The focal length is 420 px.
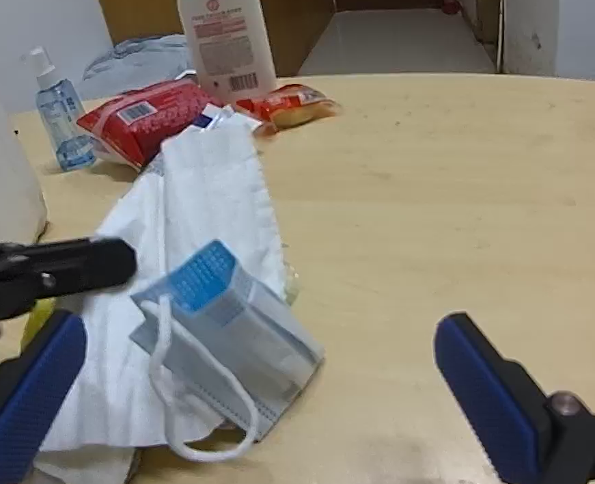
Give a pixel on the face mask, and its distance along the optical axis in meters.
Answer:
[238,317], 0.124 meters

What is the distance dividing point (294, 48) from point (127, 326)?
2539mm

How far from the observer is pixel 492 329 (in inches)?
7.34

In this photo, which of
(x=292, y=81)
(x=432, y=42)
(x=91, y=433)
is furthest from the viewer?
(x=432, y=42)

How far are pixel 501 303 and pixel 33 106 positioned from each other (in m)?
1.605

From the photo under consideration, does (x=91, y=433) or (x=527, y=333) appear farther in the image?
(x=527, y=333)

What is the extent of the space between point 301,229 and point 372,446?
14.3cm

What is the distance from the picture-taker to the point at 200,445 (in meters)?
0.164

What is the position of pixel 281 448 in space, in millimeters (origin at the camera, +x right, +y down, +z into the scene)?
(-5, 87, 162)

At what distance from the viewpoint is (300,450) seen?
160 mm

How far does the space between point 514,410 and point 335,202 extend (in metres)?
0.213

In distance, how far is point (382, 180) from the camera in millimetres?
286

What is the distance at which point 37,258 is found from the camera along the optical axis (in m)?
0.132

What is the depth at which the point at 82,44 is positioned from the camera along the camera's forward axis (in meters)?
1.456

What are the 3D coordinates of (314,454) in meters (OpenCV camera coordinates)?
(0.009, 0.088, 0.158)

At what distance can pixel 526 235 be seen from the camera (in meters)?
0.226

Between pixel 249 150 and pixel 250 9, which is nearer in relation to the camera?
pixel 249 150

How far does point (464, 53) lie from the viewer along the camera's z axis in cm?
240.5
